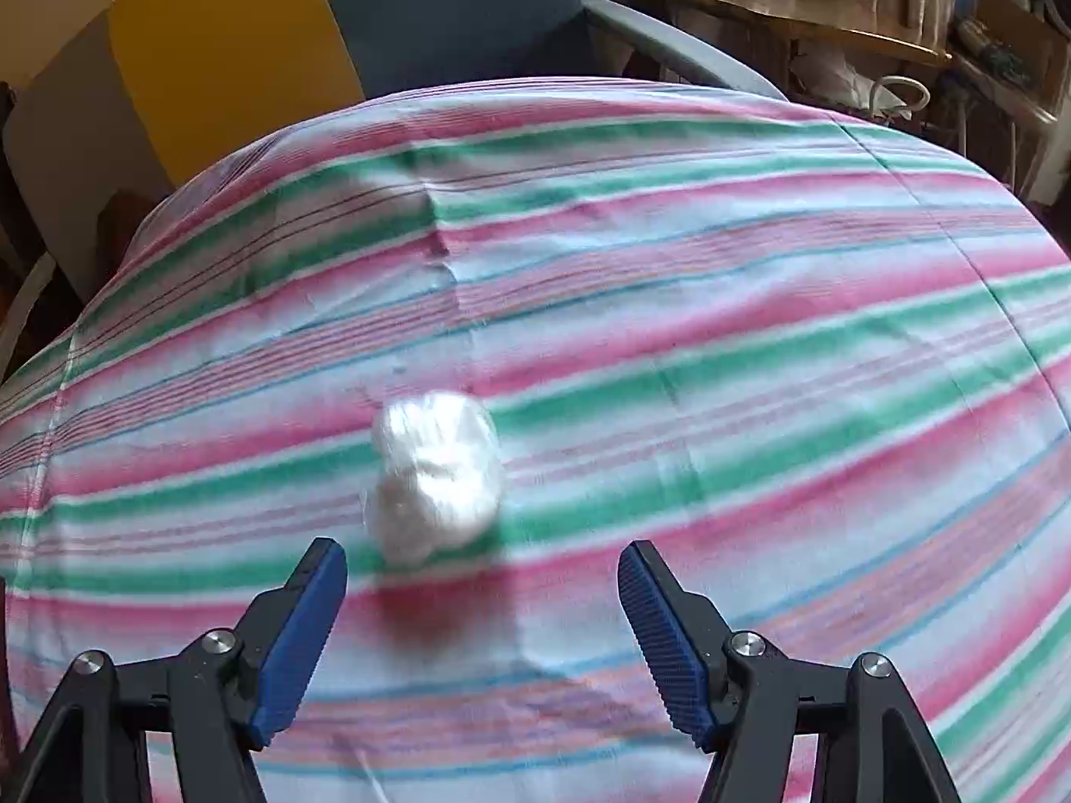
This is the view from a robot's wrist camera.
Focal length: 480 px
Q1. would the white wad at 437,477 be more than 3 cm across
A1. Yes.

